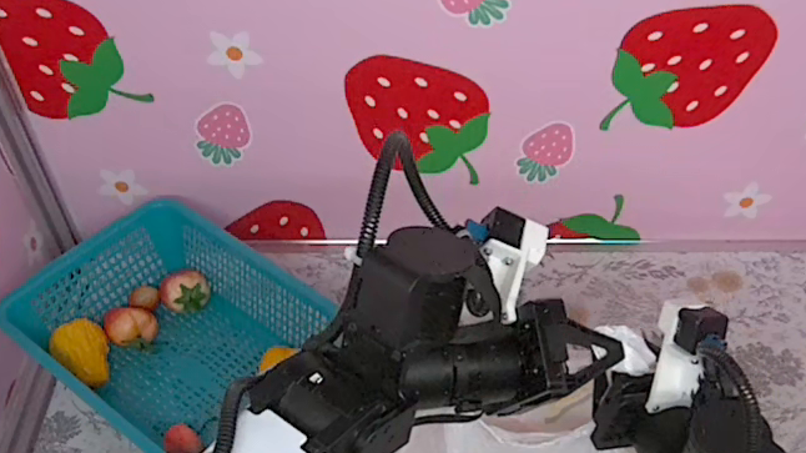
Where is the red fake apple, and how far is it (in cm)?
(129, 326), 108.9 cm
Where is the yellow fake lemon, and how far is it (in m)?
(82, 345), 1.068 m
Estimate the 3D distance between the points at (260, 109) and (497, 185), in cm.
31.9
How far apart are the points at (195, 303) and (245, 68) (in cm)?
29.5
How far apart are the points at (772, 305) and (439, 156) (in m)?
0.474
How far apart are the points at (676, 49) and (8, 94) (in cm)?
78.5
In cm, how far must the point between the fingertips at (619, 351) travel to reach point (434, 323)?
19.0
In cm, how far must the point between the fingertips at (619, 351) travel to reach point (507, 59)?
49.6
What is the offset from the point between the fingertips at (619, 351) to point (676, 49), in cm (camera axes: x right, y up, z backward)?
13.1, 34.6, -36.1
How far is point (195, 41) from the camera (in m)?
1.047
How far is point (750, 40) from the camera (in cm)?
105.3
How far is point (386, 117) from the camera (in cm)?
112.1
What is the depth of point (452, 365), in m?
0.613
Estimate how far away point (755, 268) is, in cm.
121.6
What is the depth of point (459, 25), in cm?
103.0
